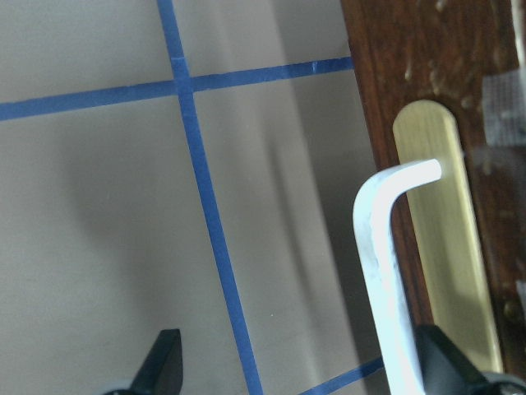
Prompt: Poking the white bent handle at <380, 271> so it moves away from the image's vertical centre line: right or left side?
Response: Left

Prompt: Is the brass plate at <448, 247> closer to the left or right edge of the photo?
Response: Right

